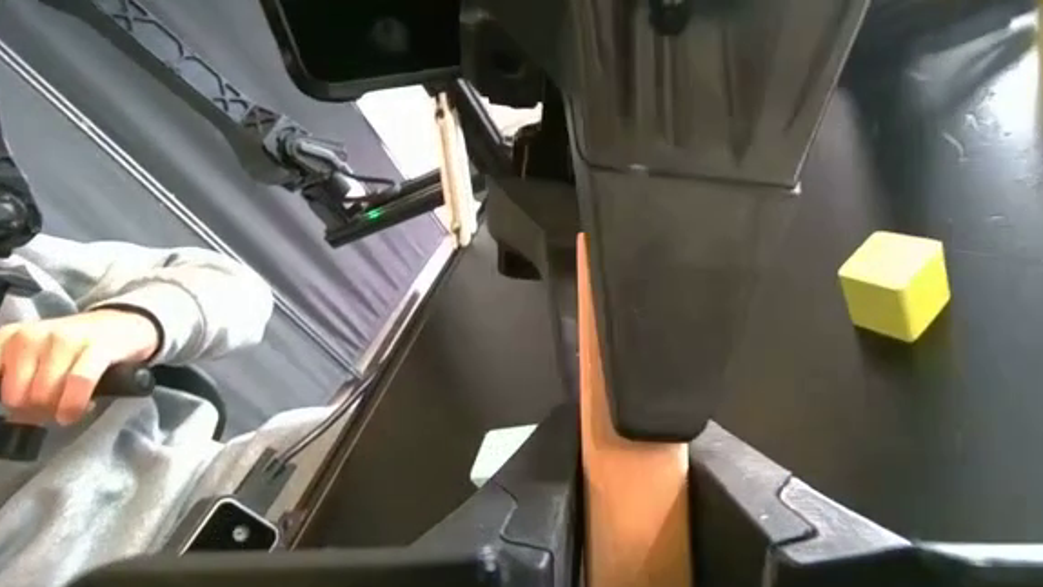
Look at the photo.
The yellow cube at pixel x=894, y=278 is roughly 1.8 inches across.
The yellow cube at pixel x=894, y=278 is at a depth of 9.1 inches.
